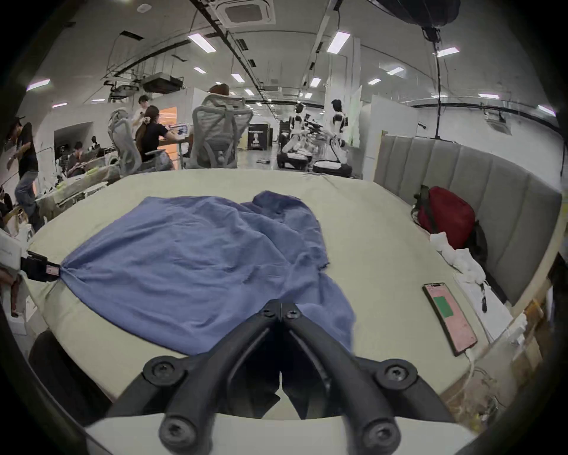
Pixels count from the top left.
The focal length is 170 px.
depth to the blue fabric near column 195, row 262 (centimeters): 26.7
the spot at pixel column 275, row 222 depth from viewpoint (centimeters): 35.9
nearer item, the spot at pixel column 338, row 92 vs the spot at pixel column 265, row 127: spot at pixel column 338, row 92
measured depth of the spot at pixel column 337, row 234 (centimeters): 39.7
